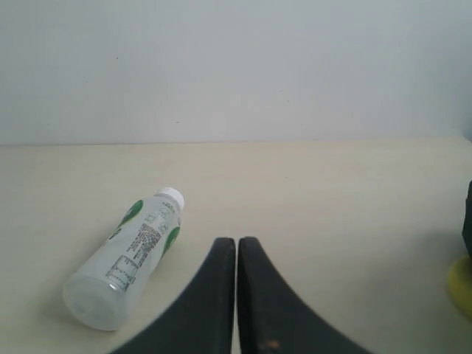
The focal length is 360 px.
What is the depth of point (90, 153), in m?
0.667
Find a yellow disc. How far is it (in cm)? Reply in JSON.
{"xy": [459, 276], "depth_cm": 35.9}
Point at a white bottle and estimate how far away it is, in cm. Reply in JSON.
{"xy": [102, 293], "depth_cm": 30.5}
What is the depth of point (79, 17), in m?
0.588
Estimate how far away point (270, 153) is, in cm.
65.0
